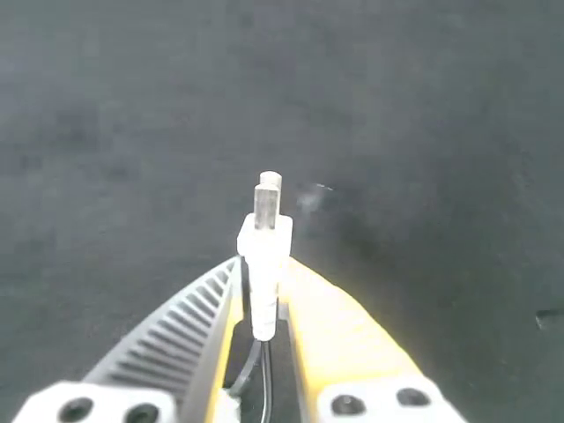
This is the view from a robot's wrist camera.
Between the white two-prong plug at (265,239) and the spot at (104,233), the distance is 5.0 in.
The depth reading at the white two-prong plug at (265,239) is 4.6 in.
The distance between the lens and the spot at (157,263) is 8.5 in.
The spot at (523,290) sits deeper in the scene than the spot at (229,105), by 1.6 in.
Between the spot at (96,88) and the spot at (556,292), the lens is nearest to the spot at (96,88).
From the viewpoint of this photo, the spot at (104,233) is 8.3 in away.
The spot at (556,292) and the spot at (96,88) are 11.2 in apart.
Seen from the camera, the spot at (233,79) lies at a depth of 7.8 in.
